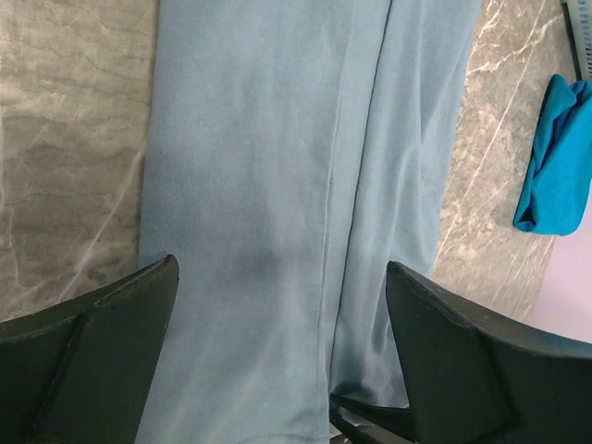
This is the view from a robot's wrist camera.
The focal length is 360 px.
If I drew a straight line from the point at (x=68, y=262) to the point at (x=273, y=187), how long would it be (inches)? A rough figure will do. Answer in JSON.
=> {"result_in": 4}
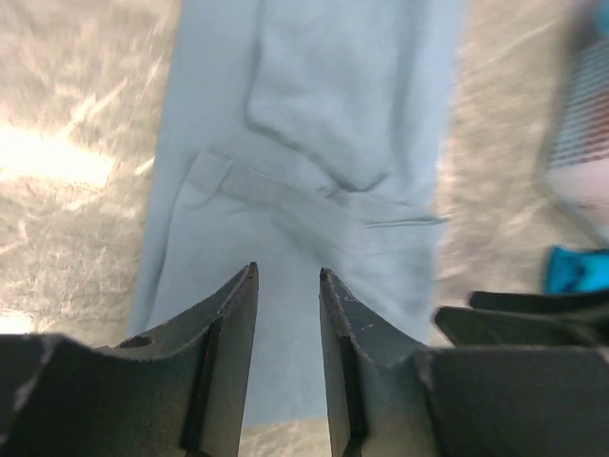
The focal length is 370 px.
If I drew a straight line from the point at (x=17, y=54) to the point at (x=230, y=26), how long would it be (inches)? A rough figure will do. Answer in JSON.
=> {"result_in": 5}
